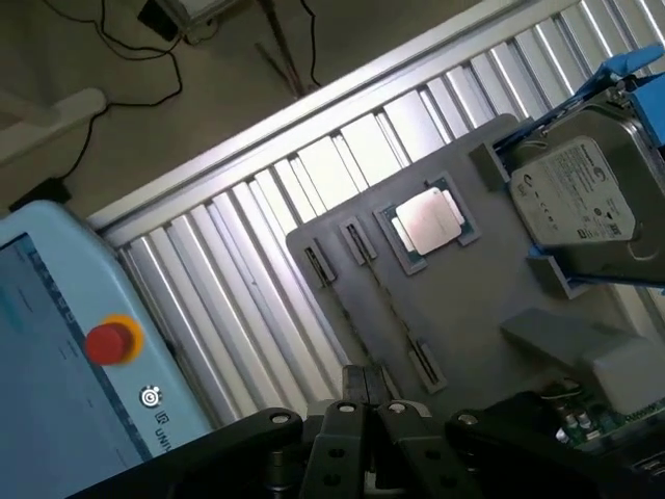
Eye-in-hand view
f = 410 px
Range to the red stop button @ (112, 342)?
28.7 centimetres.
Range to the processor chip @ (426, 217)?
31.1 centimetres.
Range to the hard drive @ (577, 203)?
23.7 centimetres.
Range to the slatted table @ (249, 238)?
34.4 centimetres.
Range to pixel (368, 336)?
32.8 centimetres.
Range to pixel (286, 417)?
10.4 centimetres.
